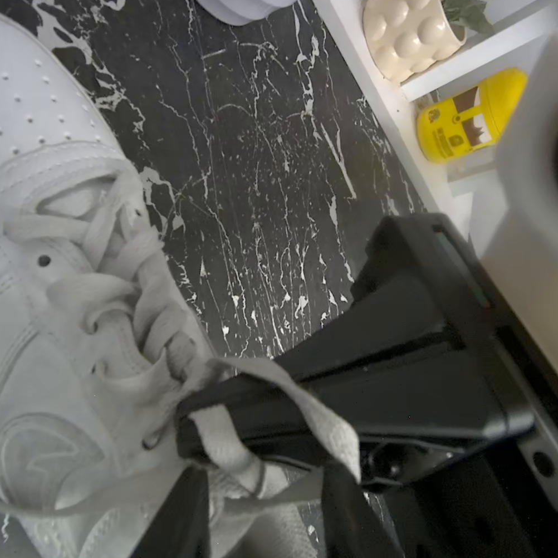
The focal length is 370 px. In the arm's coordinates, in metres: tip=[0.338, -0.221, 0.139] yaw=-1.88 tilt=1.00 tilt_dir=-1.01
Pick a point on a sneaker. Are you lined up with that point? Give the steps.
Sneaker: pixel (27, 315)
Where the gripper would land if it went straight down: (250, 479)
Error right in the image ≈ -0.045 m
Error up in the image ≈ 0.043 m
Image right, in the arm's axes = (cos(yaw), sin(yaw)) = (cos(-1.88), sin(-1.88)) = (-0.304, -0.953)
Image up, in the arm's axes = (-sin(yaw), cos(yaw)) = (0.953, -0.304)
Move = error right * image right + error up * image up = -0.045 * (-0.304, -0.953) + 0.043 * (0.953, -0.304) = (0.055, 0.030) m
Target = tip + move = (0.338, -0.221) + (0.055, 0.030) = (0.393, -0.191) m
Length of the move = sqrt(0.055^2 + 0.030^2) = 0.063 m
Lined up (within 0.02 m)? 0.063 >= 0.02, so no
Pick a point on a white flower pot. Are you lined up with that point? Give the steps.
White flower pot: pixel (412, 39)
Where the gripper would land if it went straight down: (250, 479)
Error right in the image ≈ 0.273 m
Error up in the image ≈ 0.349 m
Image right, in the arm's axes = (cos(yaw), sin(yaw)) = (cos(-1.88), sin(-1.88)) = (-0.304, -0.953)
Image up, in the arm's axes = (-sin(yaw), cos(yaw)) = (0.953, -0.304)
Move = error right * image right + error up * image up = 0.273 * (-0.304, -0.953) + 0.349 * (0.953, -0.304) = (0.250, -0.366) m
Target = tip + move = (0.338, -0.221) + (0.250, -0.366) = (0.588, -0.587) m
Length of the move = sqrt(0.250^2 + (-0.366)^2) = 0.443 m
Lined up (within 0.02 m)? 0.443 >= 0.02, so no
